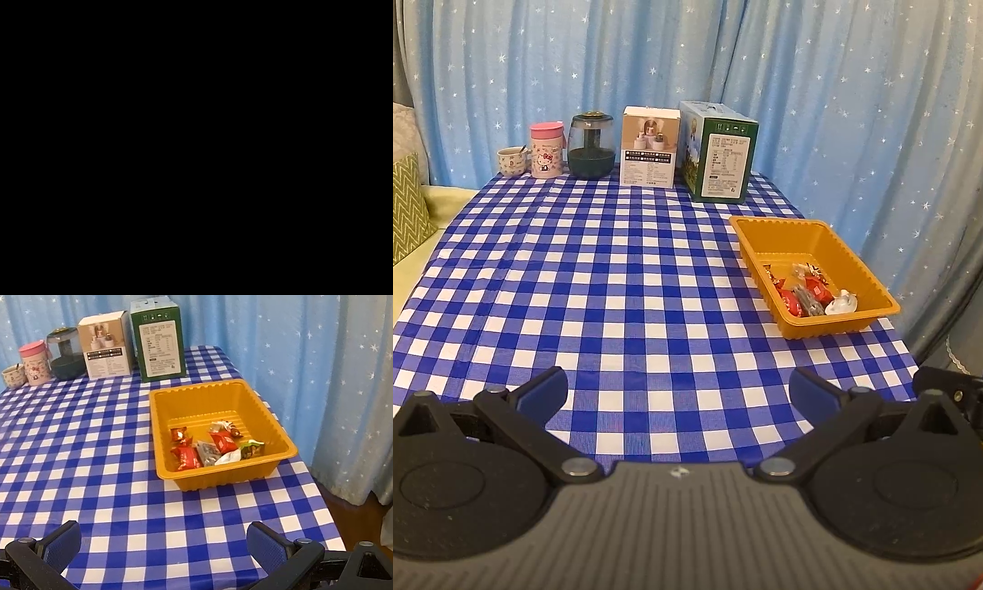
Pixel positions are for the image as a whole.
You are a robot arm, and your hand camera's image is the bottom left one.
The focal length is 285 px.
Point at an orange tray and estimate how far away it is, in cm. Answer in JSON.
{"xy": [274, 428], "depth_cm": 45.6}
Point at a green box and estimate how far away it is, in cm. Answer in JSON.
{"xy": [160, 345], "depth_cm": 71.7}
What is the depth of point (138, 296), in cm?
86.9
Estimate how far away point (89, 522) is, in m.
0.430
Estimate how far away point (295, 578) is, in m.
0.066
